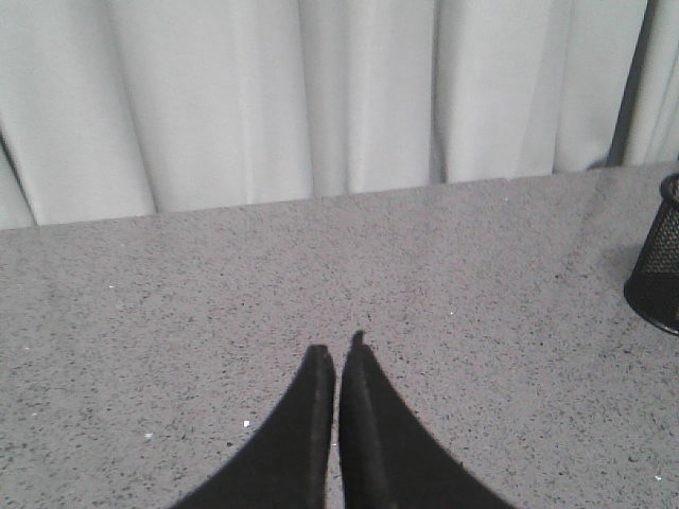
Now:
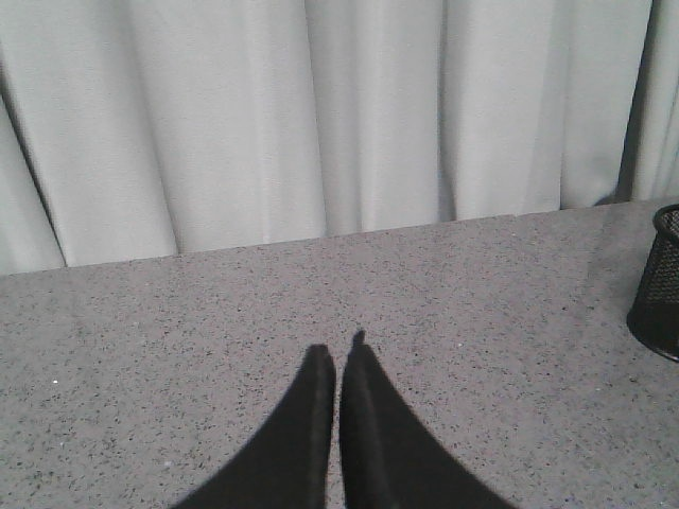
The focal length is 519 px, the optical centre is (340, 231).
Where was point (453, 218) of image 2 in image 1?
[444, 181]
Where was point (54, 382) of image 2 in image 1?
[25, 348]
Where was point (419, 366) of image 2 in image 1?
[410, 334]
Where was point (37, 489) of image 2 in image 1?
[9, 462]
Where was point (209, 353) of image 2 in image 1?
[191, 319]
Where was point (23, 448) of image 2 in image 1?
out of view
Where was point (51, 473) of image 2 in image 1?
[24, 445]
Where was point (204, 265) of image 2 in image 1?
[184, 226]
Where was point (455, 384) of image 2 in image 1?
[447, 353]
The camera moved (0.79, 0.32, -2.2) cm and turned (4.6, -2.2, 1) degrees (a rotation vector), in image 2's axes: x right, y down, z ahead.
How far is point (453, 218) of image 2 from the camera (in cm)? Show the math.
Same point in image 1: (444, 181)
Lens distortion: small
Without the rotation = (444, 181) rotated by (-4.6, 2.2, -1) degrees = (464, 221)
Shift in x = 464 − 453 = 11 px
Pixels from centre = 464 − 340 = 124 px
Depth = (focal length × move right − pixels from centre × move ahead) ÷ shift = (519 × 0.79 − 124 × (-2.2)) ÷ 11 = (410.01 − (-272.8)) ÷ 11 = 682.81 ÷ 11 = 62.1 cm
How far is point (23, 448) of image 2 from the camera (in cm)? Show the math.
Same point in image 1: out of view, so can't triangulate
Estimated depth ≈ 33.2 cm
